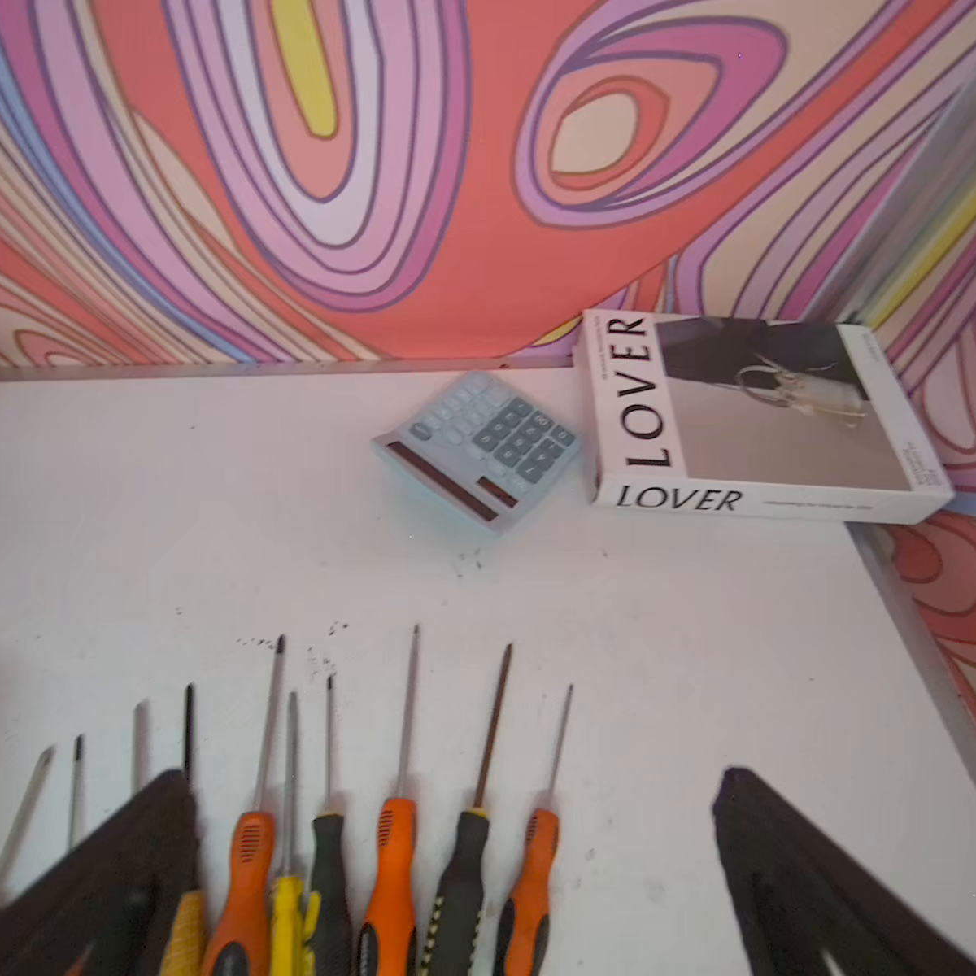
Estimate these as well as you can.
The calculator has a width of 12.6cm.
Between the calculator and the screwdrivers, the one that lies farther from the camera is the calculator.
The screwdrivers seen at [391, 872] and the calculator seen at [480, 450] are 27.0cm apart.
